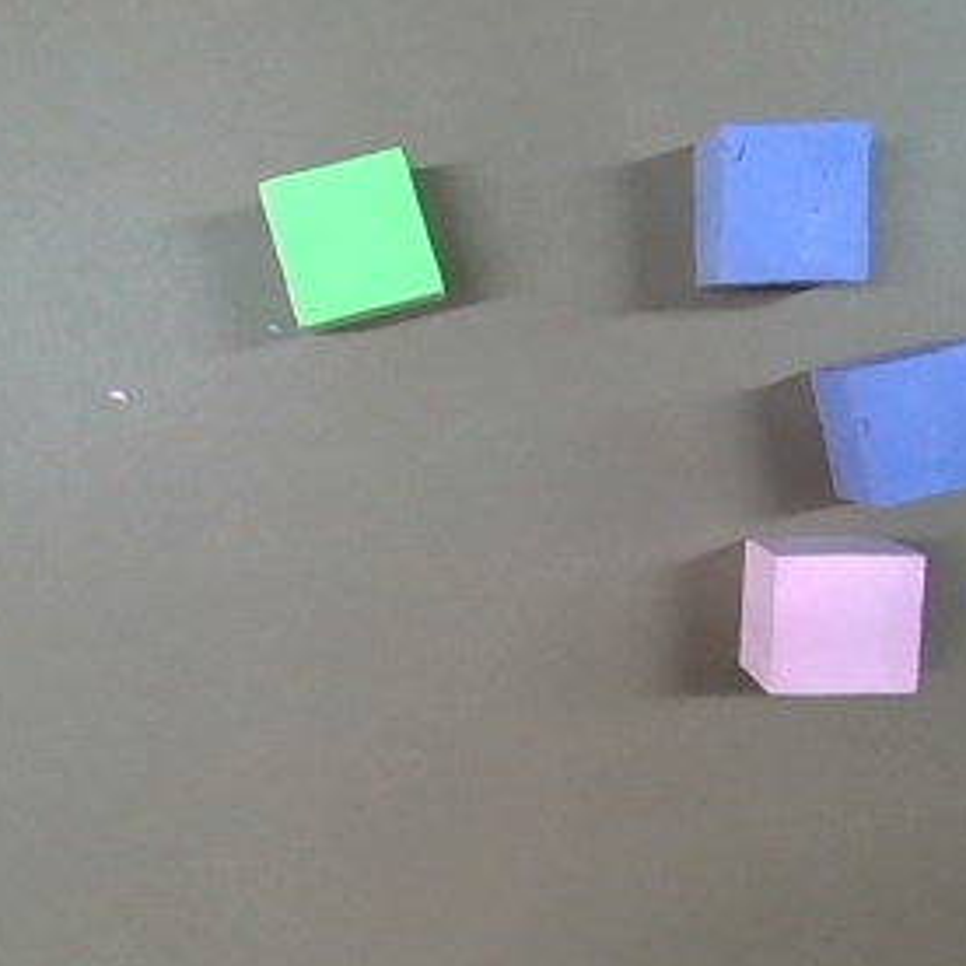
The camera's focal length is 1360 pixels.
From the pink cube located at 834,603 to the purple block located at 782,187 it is 170 millimetres.
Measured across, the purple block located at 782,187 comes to 67 millimetres.
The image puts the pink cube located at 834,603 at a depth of 561 millimetres.
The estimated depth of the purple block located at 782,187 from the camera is 538 millimetres.
